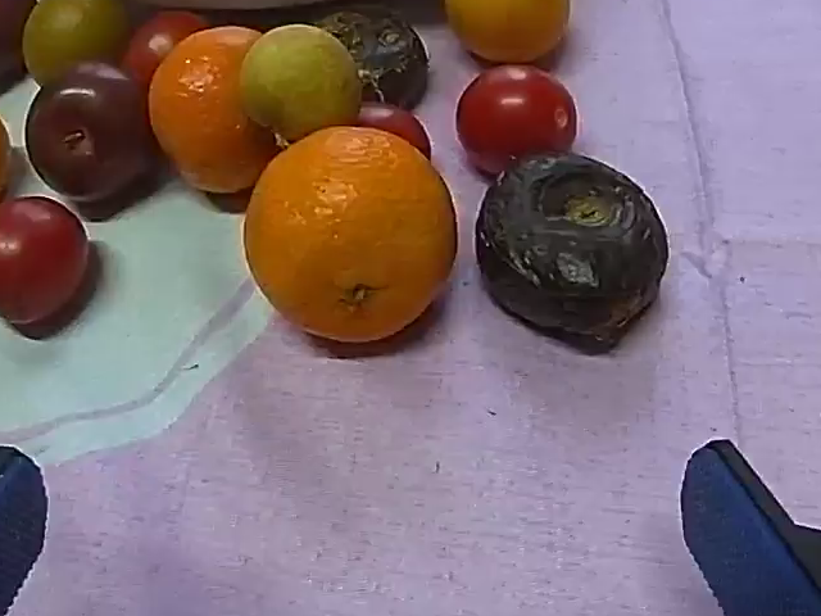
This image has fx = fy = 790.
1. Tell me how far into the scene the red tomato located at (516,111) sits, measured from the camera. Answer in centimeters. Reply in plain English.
The red tomato located at (516,111) lies at roughly 19.0 centimeters from the camera.
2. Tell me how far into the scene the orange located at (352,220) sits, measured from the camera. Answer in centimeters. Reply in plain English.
The orange located at (352,220) lies at roughly 15.3 centimeters from the camera.
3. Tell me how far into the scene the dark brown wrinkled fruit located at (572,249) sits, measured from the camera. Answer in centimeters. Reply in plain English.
The dark brown wrinkled fruit located at (572,249) lies at roughly 16.3 centimeters from the camera.
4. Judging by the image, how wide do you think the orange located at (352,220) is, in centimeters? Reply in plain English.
The width of the orange located at (352,220) is 4.4 centimeters.
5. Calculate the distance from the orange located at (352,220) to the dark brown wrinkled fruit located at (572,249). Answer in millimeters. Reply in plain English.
Straight-line distance, the orange located at (352,220) to the dark brown wrinkled fruit located at (572,249): 47 millimeters.
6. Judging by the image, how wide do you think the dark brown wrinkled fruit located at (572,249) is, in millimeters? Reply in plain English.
A grasp on the dark brown wrinkled fruit located at (572,249) requires a jaw opening of about 42 millimeters.
